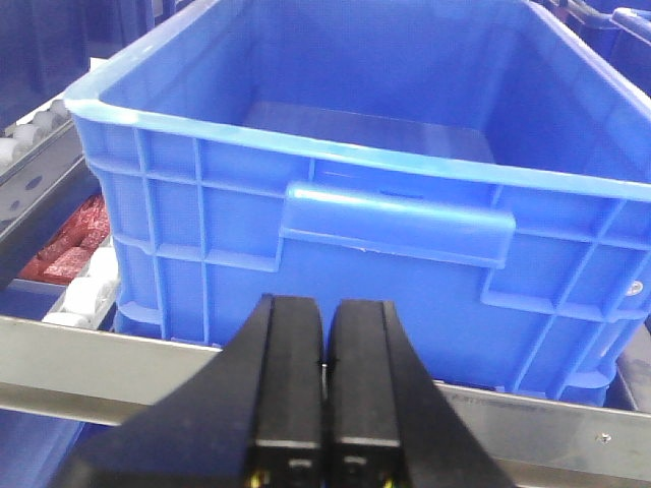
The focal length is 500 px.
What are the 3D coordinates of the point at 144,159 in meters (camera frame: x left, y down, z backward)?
(0.081, -0.030, -0.241)

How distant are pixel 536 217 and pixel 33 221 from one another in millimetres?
372

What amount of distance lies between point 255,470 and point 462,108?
615mm

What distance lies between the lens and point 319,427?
0.254ft

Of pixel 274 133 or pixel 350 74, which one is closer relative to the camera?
pixel 274 133

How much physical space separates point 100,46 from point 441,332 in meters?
0.612

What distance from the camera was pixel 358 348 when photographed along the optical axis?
98 millimetres

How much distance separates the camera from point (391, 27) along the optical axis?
576 mm

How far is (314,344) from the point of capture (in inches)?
3.91

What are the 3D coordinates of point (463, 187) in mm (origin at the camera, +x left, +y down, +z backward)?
(-69, -16, -231)

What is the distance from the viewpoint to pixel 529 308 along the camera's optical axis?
10.56 inches

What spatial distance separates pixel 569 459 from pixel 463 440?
0.314 metres

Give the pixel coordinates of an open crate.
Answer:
[346,183]

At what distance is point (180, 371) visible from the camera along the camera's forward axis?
12.68 inches

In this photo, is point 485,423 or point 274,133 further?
point 485,423

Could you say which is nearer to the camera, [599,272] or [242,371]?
[242,371]

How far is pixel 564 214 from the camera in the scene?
0.779 feet

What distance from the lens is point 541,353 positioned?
29.5cm
